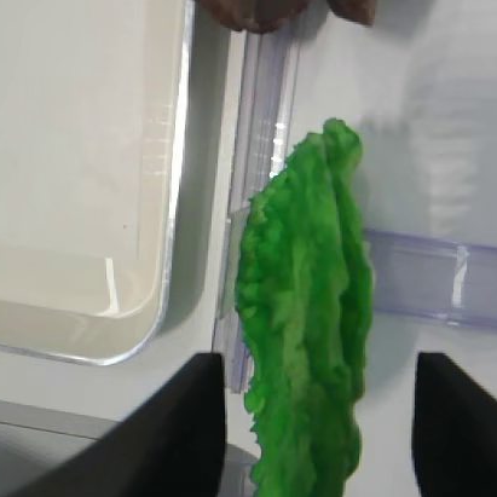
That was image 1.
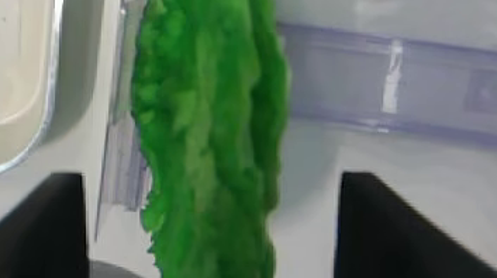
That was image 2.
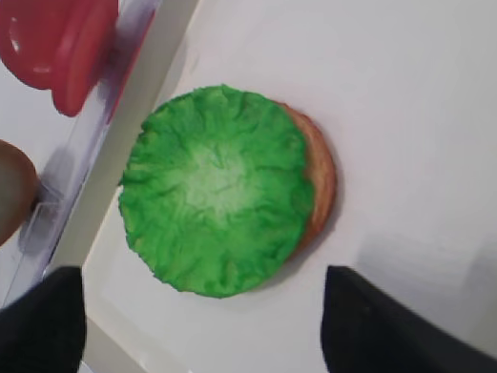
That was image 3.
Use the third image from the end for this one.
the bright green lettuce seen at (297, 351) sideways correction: Left: 0.5 cm
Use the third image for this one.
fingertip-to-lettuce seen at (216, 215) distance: 10.6 cm
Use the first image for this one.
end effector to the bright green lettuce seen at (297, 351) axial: 3.8 cm
